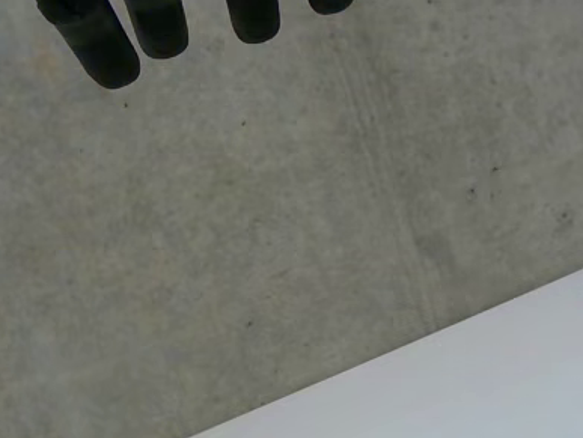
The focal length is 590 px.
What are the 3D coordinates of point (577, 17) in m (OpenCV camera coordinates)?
(0.350, -0.248, 0.697)

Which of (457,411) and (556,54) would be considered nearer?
(457,411)

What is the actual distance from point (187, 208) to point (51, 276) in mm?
158

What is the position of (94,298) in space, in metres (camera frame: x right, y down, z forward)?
(-0.211, 0.087, 0.657)

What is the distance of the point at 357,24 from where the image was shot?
659mm

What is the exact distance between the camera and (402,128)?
2.241ft

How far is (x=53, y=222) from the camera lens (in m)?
0.640

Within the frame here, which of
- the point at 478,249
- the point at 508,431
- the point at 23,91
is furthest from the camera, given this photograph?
the point at 478,249

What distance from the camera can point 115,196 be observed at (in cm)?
64.6

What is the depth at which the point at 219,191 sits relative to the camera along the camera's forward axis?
66.1 cm

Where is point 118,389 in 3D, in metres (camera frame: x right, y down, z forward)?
(-0.192, 0.190, 0.674)

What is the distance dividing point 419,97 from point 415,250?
18.2 centimetres

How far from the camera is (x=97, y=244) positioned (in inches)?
25.59

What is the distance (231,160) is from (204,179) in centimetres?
3.6

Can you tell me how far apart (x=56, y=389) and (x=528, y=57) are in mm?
663

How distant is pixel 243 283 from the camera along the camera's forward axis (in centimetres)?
67.9

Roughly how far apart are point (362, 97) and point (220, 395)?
381mm

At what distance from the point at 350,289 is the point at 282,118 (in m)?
0.215

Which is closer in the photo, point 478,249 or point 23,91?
point 23,91

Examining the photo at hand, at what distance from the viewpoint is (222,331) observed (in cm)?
68.3

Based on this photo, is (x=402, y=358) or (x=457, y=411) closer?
(x=457, y=411)

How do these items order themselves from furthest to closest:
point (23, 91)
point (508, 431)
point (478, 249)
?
point (478, 249)
point (23, 91)
point (508, 431)

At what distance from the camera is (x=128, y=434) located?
2.238ft
